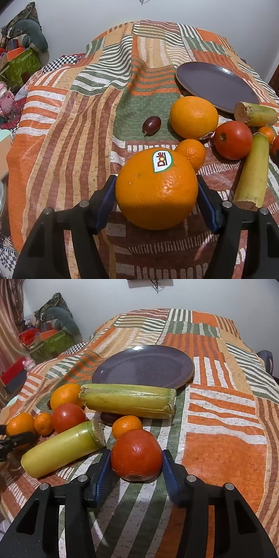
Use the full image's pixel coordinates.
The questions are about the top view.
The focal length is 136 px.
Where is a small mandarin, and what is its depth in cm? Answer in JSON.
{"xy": [191, 153], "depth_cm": 12.7}
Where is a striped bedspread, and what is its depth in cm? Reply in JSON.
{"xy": [72, 132], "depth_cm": 16.6}
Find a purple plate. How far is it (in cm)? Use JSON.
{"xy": [217, 88], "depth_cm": 25.3}
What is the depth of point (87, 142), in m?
0.14
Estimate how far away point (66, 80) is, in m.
0.20
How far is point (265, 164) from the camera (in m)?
0.11
